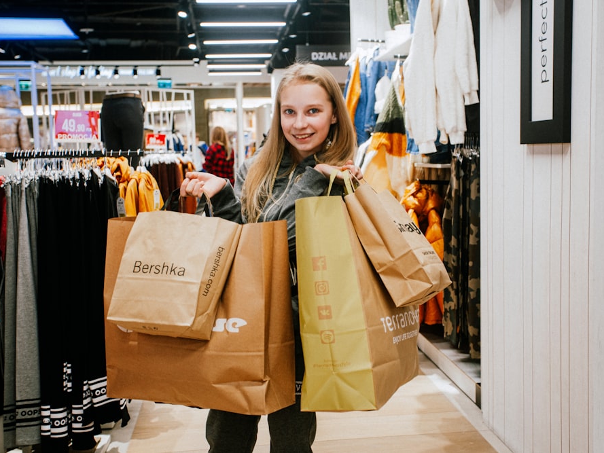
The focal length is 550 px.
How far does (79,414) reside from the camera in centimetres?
219

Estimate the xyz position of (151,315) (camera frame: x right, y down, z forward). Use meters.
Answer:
(-0.34, 0.20, 1.25)

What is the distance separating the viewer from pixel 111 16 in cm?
1154

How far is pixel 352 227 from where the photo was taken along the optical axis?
4.30 ft

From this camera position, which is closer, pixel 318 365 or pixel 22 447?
pixel 318 365

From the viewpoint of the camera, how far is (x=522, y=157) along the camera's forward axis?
221 cm

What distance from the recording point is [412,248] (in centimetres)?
129

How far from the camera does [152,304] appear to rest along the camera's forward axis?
49.4 inches

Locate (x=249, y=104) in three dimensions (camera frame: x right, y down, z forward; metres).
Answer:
(-1.52, -3.52, 15.98)

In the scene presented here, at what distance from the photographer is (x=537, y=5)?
1.97m

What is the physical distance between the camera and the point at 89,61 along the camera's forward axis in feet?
43.6

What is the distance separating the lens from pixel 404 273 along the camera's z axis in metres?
1.28

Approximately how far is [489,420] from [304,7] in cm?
800

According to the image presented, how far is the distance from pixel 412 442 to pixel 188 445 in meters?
1.03

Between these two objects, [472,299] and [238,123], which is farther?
[238,123]

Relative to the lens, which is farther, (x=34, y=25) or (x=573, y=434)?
(x=34, y=25)

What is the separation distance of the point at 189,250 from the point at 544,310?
1.41m

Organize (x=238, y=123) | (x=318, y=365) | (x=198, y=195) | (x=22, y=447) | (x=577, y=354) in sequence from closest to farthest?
(x=318, y=365) → (x=198, y=195) → (x=577, y=354) → (x=22, y=447) → (x=238, y=123)

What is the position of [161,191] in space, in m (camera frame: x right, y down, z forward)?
(-1.13, -0.28, 4.46)

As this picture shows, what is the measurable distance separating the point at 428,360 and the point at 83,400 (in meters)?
2.24

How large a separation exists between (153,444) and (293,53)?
28.4ft

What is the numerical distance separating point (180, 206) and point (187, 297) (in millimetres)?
380

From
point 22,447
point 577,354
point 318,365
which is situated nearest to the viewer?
point 318,365
